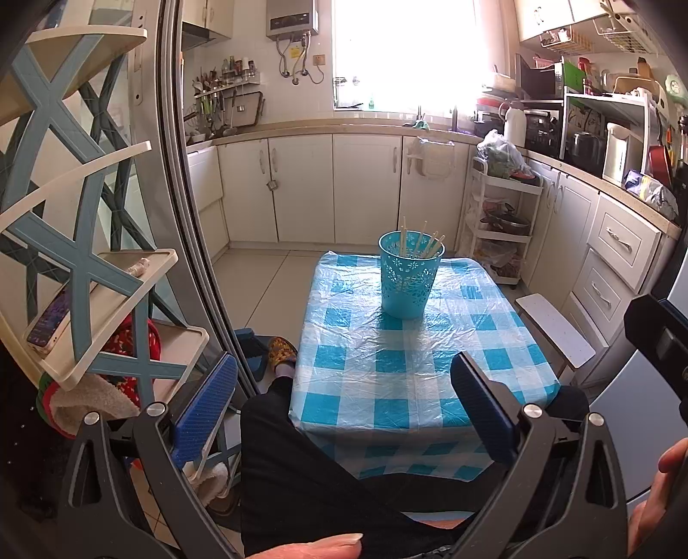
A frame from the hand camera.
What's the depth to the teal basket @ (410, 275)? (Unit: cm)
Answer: Approximately 49.2cm.
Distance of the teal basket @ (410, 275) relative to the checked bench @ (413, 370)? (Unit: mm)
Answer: Approximately 177mm.
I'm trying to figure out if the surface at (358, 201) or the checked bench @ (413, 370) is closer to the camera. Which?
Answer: The checked bench @ (413, 370).
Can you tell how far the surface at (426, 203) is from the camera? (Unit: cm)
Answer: Approximately 138.9cm.
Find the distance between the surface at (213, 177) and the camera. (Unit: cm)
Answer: Approximately 136.8cm.
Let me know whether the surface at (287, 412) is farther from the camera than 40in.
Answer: No.
